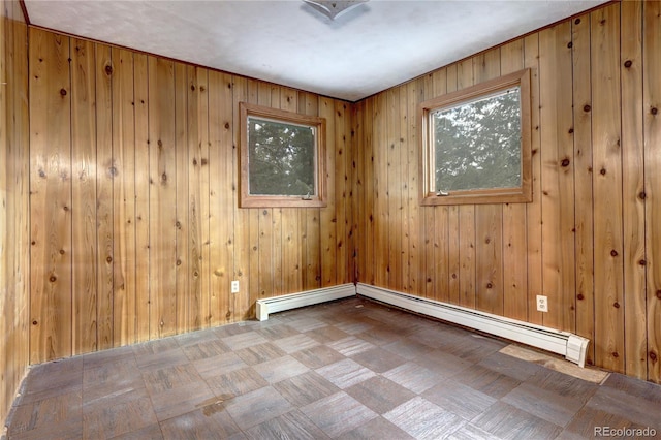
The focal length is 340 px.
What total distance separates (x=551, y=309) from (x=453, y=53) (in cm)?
207

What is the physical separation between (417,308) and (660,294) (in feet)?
5.65

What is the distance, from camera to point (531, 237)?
8.10ft

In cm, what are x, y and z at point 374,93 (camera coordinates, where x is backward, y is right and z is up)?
(-366, 48, 137)

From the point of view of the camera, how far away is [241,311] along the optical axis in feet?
10.3

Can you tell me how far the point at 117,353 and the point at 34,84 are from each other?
1.92 meters

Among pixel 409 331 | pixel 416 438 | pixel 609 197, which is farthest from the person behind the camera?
pixel 409 331

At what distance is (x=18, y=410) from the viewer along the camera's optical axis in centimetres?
174

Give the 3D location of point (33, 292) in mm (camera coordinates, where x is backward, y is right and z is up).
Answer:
(-2234, -1962, -481)

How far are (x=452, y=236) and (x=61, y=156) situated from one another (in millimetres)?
3061

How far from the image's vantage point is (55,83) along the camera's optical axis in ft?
7.61

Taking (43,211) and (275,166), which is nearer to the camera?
(43,211)

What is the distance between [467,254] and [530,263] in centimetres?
50

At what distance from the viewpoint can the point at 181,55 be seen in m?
2.69

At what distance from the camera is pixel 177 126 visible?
280 centimetres

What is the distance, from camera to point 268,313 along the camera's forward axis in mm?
3203

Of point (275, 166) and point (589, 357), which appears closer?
point (589, 357)

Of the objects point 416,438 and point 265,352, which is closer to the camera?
point 416,438

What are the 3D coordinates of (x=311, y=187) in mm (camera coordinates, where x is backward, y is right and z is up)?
(-3682, -208, 354)

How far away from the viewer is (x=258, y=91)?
322 centimetres

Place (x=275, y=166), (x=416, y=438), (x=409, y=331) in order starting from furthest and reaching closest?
(x=275, y=166) → (x=409, y=331) → (x=416, y=438)

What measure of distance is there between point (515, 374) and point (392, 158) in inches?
86.4

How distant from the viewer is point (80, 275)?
2.39m
